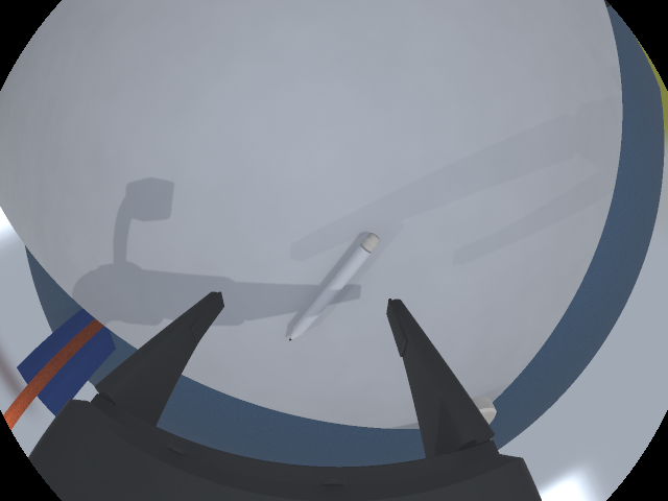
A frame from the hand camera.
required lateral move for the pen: right
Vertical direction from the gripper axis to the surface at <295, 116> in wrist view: up
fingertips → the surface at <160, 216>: 11.2 cm
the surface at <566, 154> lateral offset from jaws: right: 19.3 cm
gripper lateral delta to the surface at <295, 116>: left: 0.3 cm
